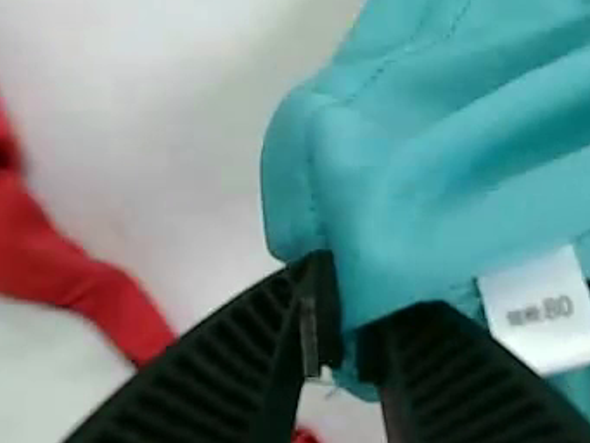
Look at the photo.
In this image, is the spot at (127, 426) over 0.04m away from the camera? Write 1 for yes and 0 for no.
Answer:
1
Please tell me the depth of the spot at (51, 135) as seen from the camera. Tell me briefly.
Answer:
0.245m or so.
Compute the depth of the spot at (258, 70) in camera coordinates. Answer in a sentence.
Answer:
The camera is 0.221m from the spot at (258, 70).
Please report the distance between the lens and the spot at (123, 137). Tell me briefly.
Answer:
Depth: 0.238m.
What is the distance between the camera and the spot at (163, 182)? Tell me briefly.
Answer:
Looks like 0.239m.
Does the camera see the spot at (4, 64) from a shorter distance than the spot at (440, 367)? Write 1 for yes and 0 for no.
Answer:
0
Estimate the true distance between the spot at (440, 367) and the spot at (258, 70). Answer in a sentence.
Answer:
That's roughly 0.135m.
